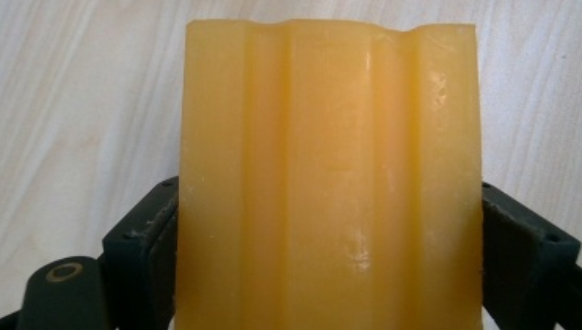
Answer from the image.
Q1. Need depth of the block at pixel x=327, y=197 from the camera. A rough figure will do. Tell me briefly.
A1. 3 in, roughly.

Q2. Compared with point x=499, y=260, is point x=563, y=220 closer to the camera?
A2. no

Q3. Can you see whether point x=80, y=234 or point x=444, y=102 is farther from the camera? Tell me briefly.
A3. Farther: point x=80, y=234

